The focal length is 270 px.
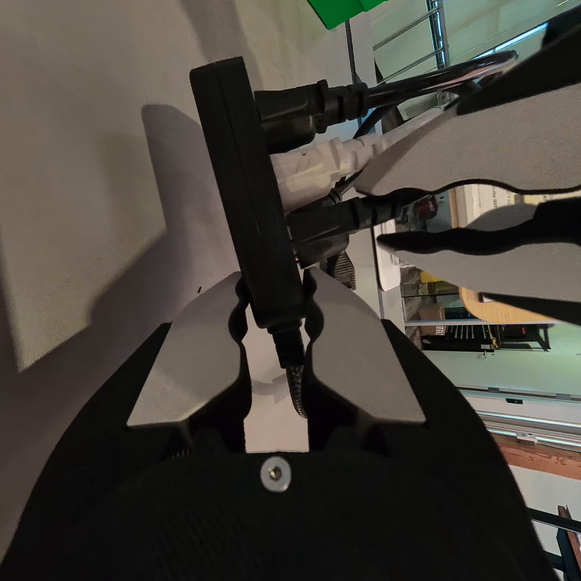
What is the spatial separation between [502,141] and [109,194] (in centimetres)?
15.5

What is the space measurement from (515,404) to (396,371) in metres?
4.604

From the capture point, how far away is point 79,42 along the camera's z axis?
0.383 ft

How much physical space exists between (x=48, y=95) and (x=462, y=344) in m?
5.329

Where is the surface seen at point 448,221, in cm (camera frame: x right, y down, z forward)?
(229.9, -102.2, 401.0)

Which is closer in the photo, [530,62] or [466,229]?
[530,62]

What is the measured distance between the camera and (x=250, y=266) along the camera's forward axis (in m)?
0.111

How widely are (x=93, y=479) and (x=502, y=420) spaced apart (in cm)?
476.4

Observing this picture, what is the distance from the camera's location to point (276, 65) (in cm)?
25.7

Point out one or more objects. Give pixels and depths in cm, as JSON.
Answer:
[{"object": "black plug", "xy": [288, 114], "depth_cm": 11.7}, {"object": "black power strip", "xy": [237, 159], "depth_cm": 10.8}, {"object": "white plug", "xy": [309, 169], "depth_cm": 12.1}]

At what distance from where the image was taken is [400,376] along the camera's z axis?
7.6cm

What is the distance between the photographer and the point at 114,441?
5.8 cm

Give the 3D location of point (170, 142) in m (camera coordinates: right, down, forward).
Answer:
(-0.071, -0.087, 0.152)

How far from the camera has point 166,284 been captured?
144 mm

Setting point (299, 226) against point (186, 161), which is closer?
point (299, 226)

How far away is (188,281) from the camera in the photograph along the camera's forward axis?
0.509 feet

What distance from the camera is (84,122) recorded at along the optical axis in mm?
117

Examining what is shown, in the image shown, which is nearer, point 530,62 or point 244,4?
point 530,62
